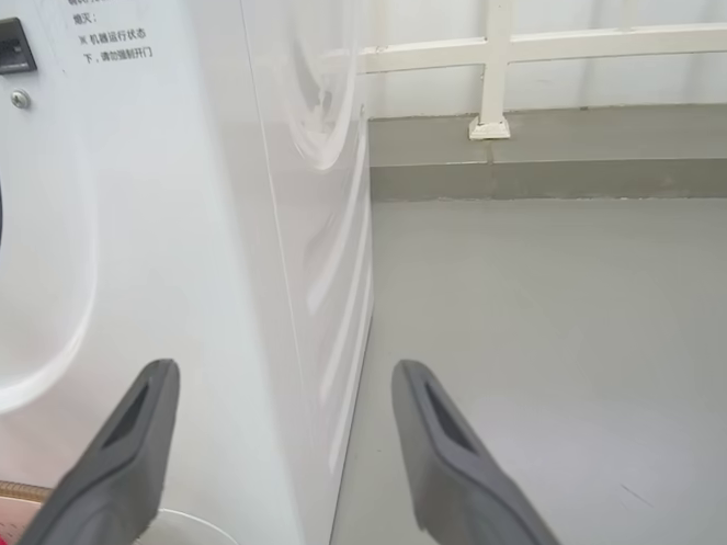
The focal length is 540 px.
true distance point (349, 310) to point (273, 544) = 26.7 cm
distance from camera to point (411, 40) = 119.9 cm
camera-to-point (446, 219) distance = 108.2 cm
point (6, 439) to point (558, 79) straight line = 126.1 cm
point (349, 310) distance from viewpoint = 60.2 cm
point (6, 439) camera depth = 37.4 cm
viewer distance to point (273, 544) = 41.1 cm
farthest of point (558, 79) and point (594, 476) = point (558, 79)
